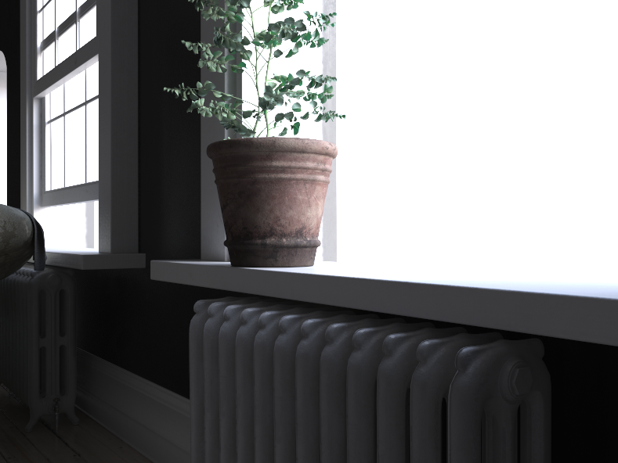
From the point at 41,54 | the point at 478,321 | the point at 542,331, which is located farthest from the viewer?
the point at 41,54

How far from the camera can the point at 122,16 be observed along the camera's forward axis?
3208 mm

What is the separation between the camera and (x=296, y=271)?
5.46 feet

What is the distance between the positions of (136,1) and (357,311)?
2089 mm

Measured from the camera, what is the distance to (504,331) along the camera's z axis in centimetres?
152

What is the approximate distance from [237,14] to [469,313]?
1.16 meters

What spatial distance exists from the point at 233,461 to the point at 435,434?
0.74 meters

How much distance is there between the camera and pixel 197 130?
9.00 feet

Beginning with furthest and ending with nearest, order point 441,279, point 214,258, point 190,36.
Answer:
point 190,36
point 214,258
point 441,279

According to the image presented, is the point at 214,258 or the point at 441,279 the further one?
the point at 214,258

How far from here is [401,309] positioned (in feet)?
4.42

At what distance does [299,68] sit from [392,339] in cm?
144

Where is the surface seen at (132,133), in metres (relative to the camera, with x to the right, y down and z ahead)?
(-0.83, -0.46, 3.23)

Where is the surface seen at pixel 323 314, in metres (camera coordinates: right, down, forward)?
(0.03, 0.19, 1.61)

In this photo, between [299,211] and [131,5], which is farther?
[131,5]

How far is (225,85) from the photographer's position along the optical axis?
227cm

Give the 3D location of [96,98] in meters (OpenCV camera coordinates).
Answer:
(-1.13, -0.71, 3.66)

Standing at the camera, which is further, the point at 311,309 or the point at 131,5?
the point at 131,5

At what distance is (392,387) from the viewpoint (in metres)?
1.25

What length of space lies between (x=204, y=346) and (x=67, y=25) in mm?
2808

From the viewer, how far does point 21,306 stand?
359 centimetres

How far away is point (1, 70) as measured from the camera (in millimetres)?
6332

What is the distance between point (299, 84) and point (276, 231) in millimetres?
417
